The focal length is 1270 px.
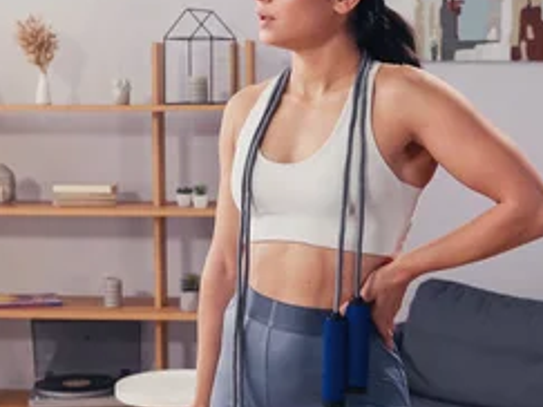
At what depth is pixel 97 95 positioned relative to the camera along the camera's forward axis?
14.2 feet

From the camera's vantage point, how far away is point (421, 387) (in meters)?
3.75

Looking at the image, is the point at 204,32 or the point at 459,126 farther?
the point at 204,32

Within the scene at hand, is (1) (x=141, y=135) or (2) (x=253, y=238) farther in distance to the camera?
(1) (x=141, y=135)

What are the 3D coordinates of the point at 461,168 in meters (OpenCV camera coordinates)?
(0.23, -0.04, 1.50)

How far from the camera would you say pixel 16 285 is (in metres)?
4.44

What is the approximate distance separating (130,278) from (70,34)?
2.83 feet

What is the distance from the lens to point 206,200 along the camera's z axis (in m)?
4.09

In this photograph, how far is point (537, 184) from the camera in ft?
4.90

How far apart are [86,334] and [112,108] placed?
821 millimetres

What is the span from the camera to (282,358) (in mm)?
1519

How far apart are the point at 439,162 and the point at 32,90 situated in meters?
2.99

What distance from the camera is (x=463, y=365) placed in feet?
12.0

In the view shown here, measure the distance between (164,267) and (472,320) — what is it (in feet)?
3.29

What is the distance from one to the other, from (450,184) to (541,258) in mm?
384

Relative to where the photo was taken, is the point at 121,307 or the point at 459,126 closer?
the point at 459,126

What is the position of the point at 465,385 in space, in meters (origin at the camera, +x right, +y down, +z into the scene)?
(0.56, 0.52, 3.64)

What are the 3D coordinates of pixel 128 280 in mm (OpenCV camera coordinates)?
(-493, 265, 4409)

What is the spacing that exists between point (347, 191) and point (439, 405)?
226 centimetres

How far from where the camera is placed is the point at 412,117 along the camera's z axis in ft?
4.91

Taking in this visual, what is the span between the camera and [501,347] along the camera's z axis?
363cm
